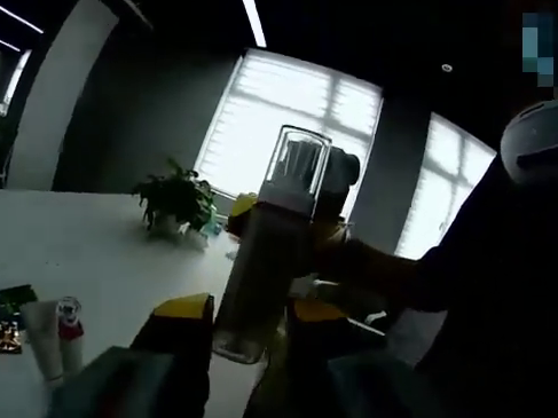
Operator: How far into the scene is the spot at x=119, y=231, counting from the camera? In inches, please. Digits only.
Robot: 33.7
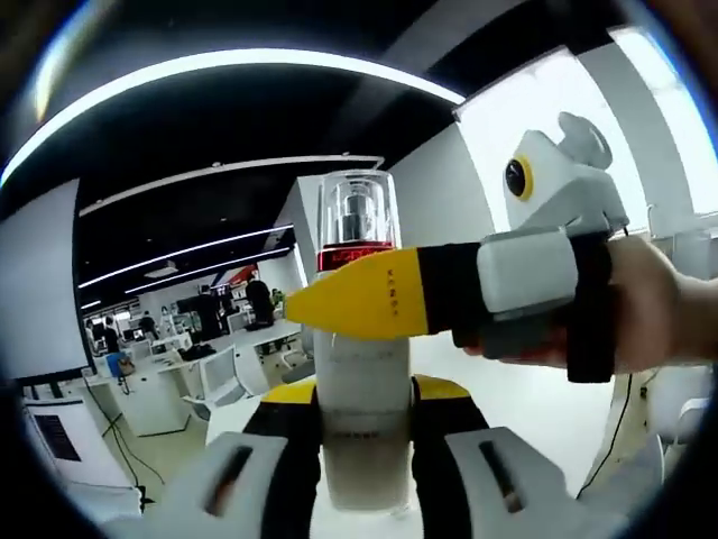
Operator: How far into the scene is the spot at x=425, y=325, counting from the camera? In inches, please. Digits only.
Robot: 2.7
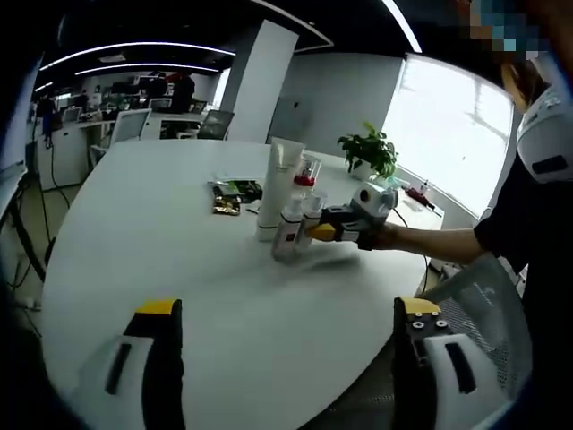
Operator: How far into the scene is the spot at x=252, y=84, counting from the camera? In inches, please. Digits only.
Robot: 91.8
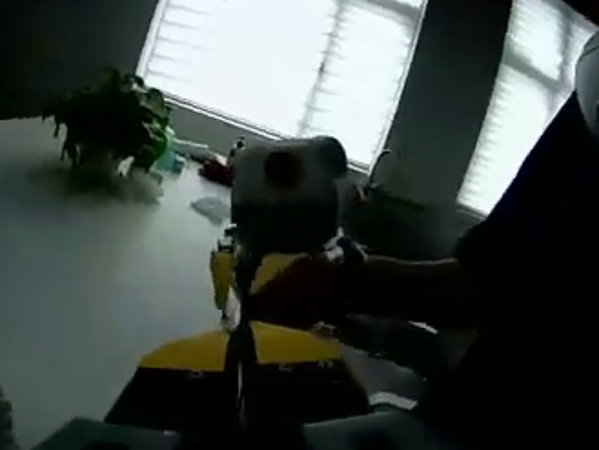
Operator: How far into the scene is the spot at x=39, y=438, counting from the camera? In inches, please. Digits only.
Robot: 12.6
